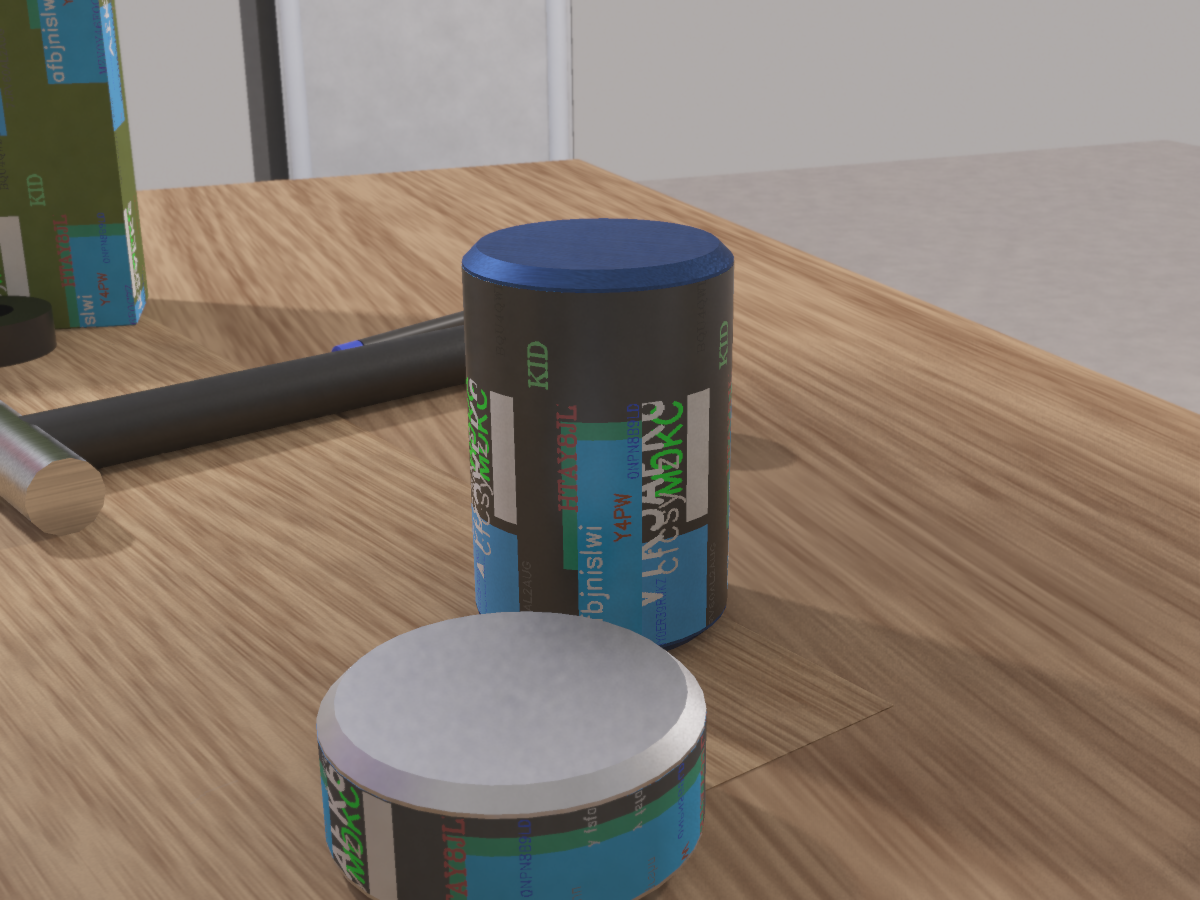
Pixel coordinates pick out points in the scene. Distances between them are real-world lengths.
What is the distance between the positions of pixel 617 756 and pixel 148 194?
0.903 metres

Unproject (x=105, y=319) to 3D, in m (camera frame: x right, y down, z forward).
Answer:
(-0.246, -0.065, 0.754)

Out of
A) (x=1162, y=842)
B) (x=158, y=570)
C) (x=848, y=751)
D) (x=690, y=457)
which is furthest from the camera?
(x=158, y=570)

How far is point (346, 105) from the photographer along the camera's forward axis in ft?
7.236

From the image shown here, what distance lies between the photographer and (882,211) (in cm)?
483.8

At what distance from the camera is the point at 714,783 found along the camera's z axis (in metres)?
0.359

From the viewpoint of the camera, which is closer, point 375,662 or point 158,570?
point 375,662

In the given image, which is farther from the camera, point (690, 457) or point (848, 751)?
point (690, 457)

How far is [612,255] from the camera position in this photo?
395 mm

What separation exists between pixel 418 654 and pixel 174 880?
7.1 cm

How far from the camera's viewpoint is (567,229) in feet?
1.401

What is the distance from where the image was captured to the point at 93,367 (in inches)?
27.14

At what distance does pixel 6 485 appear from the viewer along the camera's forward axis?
19.96 inches

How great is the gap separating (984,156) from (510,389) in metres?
5.769

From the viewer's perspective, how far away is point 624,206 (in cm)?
104.4

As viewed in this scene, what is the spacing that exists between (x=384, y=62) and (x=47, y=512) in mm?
1788

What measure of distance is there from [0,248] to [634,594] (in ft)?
1.522

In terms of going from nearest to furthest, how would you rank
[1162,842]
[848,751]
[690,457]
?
[1162,842] < [848,751] < [690,457]

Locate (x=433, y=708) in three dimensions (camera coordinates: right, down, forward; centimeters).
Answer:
(-3.6, 5.5, 32.3)

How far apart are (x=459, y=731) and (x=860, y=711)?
0.123 meters

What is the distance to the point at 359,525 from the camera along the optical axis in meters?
0.510

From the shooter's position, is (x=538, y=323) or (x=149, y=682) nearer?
(x=538, y=323)

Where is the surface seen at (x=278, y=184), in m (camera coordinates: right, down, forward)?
(-0.242, -0.200, 1.141)
